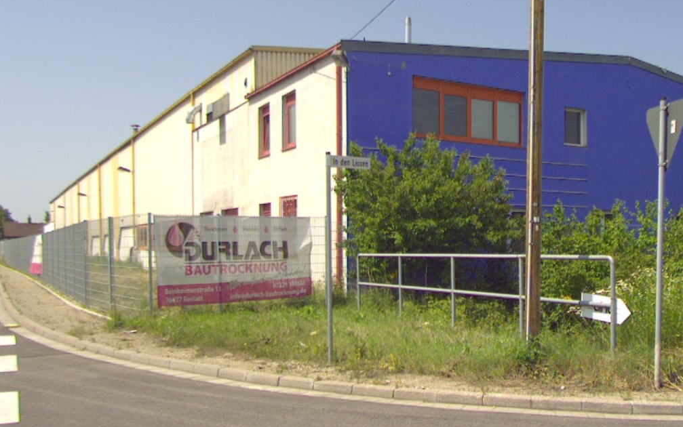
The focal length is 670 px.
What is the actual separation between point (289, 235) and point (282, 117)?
738 cm

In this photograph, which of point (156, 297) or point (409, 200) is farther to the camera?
point (409, 200)

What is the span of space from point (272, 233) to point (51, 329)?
459cm

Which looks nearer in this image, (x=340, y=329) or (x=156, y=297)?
(x=340, y=329)

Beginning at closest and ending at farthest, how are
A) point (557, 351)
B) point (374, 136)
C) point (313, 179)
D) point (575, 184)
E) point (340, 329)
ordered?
point (557, 351)
point (340, 329)
point (374, 136)
point (313, 179)
point (575, 184)

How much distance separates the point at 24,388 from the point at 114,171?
45138 mm

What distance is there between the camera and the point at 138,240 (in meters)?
13.5

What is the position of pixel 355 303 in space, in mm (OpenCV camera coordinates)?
(312, 1824, 14132)

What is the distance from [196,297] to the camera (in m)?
13.9

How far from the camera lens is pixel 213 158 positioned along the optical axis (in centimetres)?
2788

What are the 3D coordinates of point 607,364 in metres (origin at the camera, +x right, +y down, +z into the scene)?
(3.05, 1.66, 7.39)

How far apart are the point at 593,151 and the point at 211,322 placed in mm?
14618

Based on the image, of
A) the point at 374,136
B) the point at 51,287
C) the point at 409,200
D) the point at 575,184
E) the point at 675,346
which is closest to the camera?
the point at 675,346

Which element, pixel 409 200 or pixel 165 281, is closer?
pixel 165 281

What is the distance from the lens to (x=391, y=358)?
829 centimetres

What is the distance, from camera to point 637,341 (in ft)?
28.1

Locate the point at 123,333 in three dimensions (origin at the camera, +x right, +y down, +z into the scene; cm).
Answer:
(-380, 203, 1208)

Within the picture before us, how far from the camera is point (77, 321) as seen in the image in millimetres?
14497

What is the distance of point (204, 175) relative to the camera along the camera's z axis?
95.9 ft

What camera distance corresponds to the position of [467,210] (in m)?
16.1

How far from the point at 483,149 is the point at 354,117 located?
4.23 m

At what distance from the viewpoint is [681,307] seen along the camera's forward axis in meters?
9.07

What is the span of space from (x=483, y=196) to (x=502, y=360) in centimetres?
852
